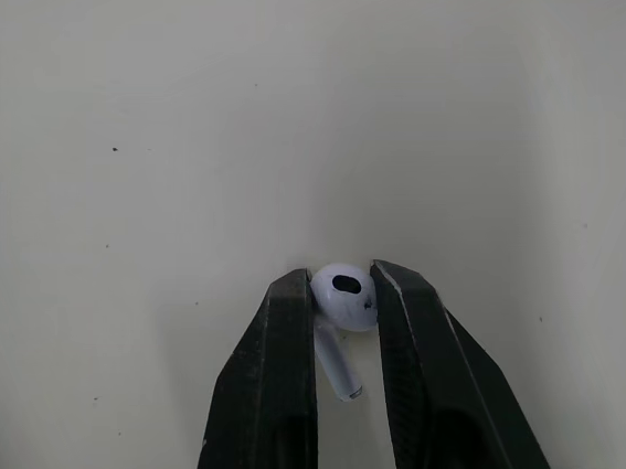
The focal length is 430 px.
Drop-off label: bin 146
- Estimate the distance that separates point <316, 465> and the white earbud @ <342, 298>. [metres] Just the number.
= 0.038
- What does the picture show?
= A dark two-fingered gripper holds a white earbud over a plain, pale surface.
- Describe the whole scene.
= Two dark gripper fingers reach in from the bottom of the view, with a white earbud between their tips. The earbud has a dark oval opening and a stem pointing down. Behind it is a plain greyish-white surface with a few small dark specks.
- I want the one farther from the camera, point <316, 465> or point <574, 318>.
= point <574, 318>
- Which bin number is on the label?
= Bin 146
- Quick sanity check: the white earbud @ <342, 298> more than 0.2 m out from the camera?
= Nope
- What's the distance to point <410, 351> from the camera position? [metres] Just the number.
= 0.069
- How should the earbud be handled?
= Gently, without squeezing hard.
